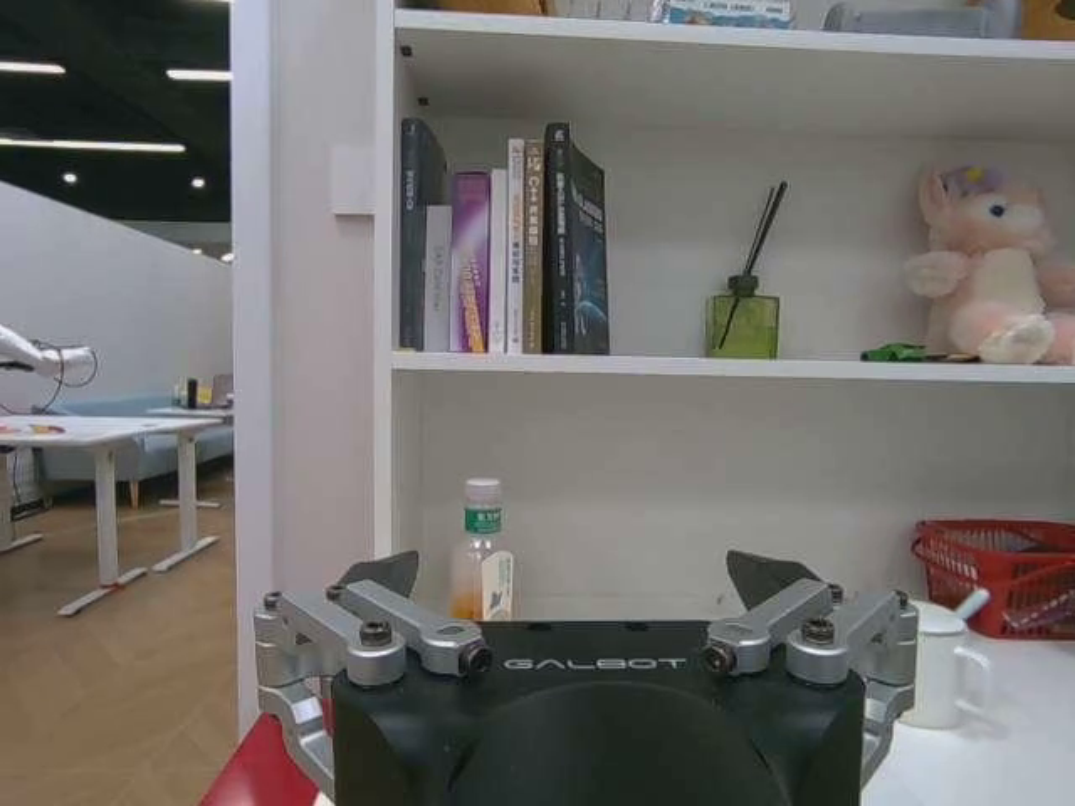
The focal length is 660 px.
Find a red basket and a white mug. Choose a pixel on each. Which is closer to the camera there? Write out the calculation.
Red basket: pixel (1020, 561), depth ~ 78.6 cm
White mug: pixel (946, 672), depth ~ 60.6 cm
Comparison: 60.6 < 78.6
Closer to the camera: white mug
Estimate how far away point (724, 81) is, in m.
0.759
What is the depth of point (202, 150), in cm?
483.7
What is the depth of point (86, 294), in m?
4.768
